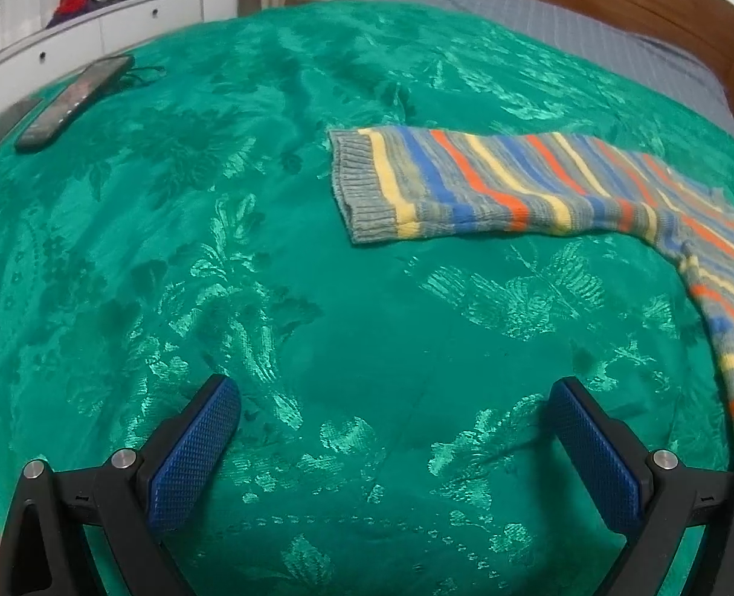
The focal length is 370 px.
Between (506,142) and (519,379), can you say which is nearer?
(519,379)

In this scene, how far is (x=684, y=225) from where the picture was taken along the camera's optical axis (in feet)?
0.595

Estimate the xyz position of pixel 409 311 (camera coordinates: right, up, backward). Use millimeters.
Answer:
(15, -5, -130)

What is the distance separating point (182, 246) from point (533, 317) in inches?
5.46

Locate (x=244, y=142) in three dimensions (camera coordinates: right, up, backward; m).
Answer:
(-0.071, 0.087, -0.191)

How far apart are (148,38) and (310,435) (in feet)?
5.865

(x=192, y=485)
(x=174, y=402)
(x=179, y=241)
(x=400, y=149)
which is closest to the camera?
(x=192, y=485)

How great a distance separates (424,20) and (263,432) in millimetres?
739

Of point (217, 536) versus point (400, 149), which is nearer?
point (217, 536)

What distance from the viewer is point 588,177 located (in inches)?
8.01

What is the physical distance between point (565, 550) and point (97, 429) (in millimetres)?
141

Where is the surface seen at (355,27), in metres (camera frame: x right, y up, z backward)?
(-0.023, 0.378, -0.425)

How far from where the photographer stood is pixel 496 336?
0.125 m

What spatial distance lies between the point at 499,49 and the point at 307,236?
1.780ft

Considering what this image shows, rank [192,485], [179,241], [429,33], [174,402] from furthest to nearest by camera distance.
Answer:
[429,33] → [179,241] → [174,402] → [192,485]

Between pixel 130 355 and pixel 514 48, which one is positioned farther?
pixel 514 48

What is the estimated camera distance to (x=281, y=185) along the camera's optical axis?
17.0cm

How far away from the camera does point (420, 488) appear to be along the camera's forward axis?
9.2cm

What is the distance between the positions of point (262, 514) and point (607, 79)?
2.614 ft

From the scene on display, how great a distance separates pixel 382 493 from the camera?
9.1 centimetres

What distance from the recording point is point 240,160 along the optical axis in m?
0.179

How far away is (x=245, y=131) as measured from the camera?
198 mm

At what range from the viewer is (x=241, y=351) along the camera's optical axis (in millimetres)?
113
